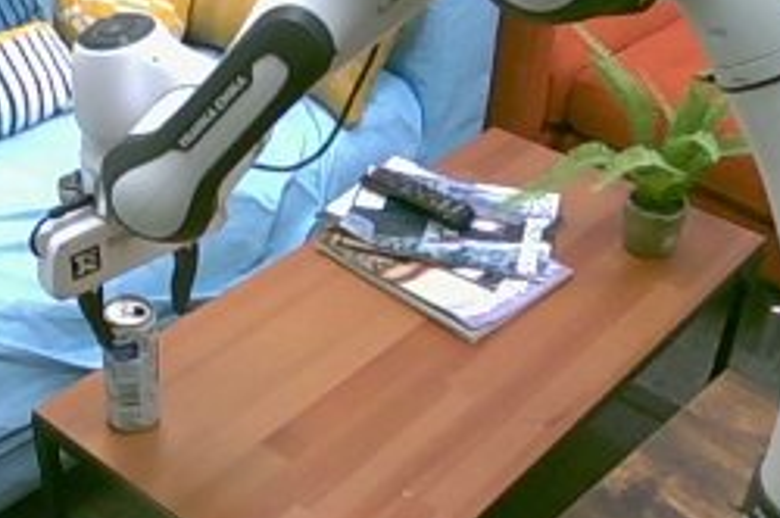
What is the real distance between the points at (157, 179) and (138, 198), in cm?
2.4
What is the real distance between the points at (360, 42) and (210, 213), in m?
0.19
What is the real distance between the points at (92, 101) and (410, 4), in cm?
30.5
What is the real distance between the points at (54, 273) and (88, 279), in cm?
4.1
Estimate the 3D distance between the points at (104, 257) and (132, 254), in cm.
3.2
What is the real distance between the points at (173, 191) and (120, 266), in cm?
23.2
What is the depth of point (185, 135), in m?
0.94
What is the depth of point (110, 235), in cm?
115.6
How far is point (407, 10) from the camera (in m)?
0.89
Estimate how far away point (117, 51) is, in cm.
102.4
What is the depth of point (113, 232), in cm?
115.6
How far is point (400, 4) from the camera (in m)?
0.88
